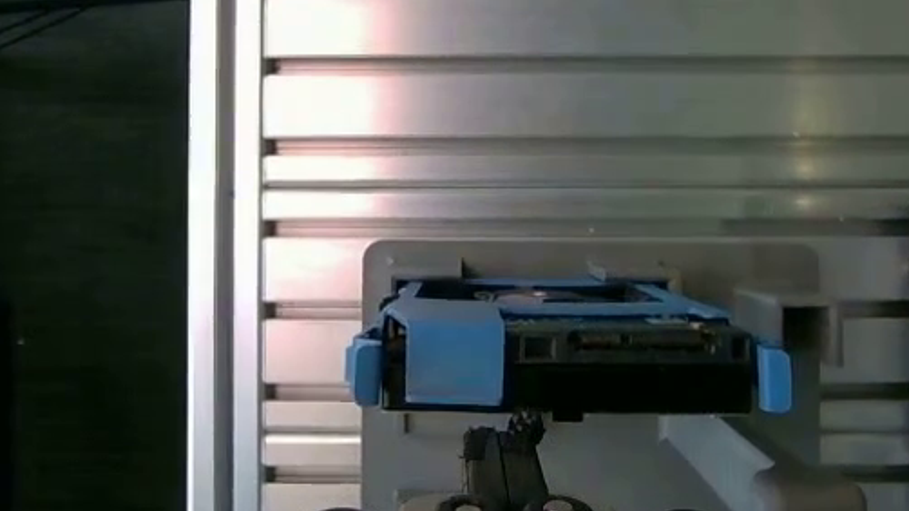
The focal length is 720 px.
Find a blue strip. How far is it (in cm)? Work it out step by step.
Location: (775, 383)
Endpoints: (775, 347), (775, 412)
Size in the image = 412 - 347 = 65 px
True size ≈ 1.7 cm
Distance = focal length * true size / size in the image = 720 * 1.7 / 65 = 18.8 cm
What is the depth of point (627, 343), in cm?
19.5
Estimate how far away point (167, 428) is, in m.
1.172
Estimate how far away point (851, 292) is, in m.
0.346
